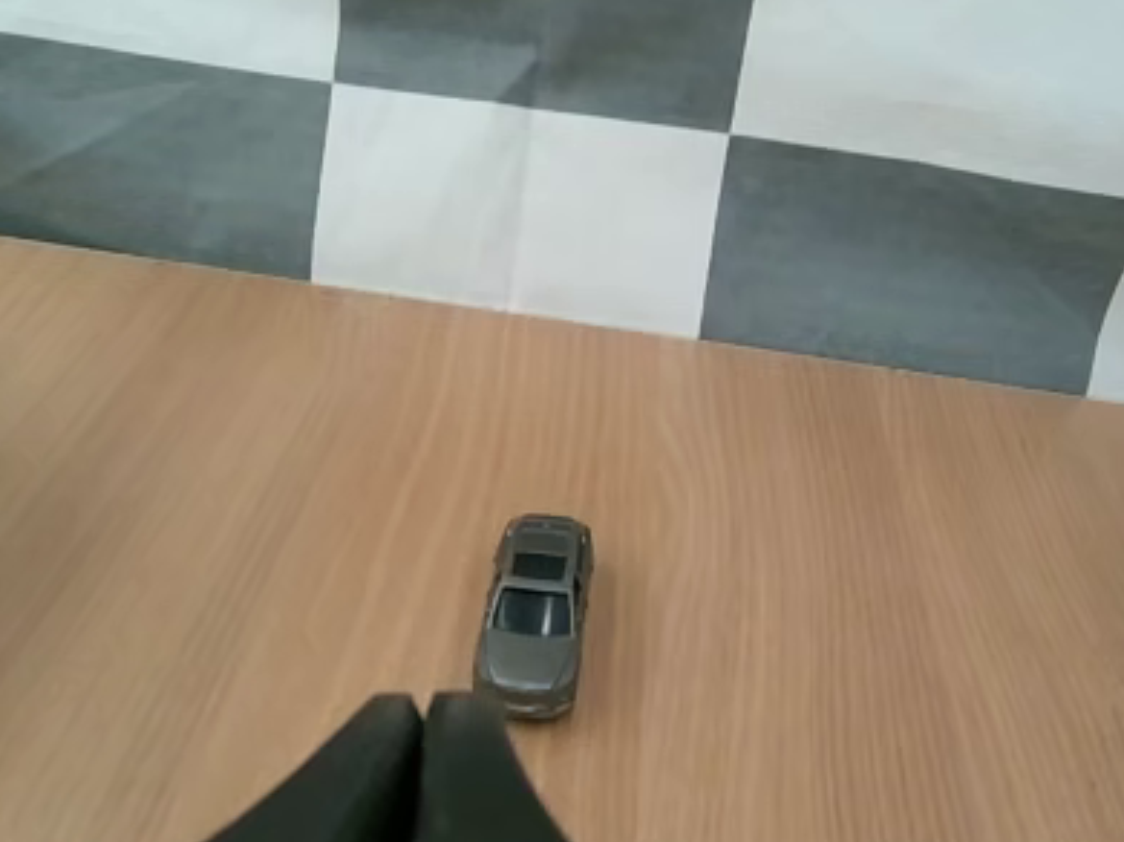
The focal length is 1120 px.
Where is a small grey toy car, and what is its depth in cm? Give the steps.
Pixel: (528, 661)
Endpoints: (486, 609), (583, 622)
Apparent size = √((583 − 486)² + (622 − 609)²) = 98 px
Real size ≈ 2.5 cm
Distance from the camera = focal length × real size ÷ apparent size = 1120 × 2.5 ÷ 98 = 28.6 cm
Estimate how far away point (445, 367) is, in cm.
41.1
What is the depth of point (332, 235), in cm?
44.6
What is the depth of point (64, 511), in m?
0.325
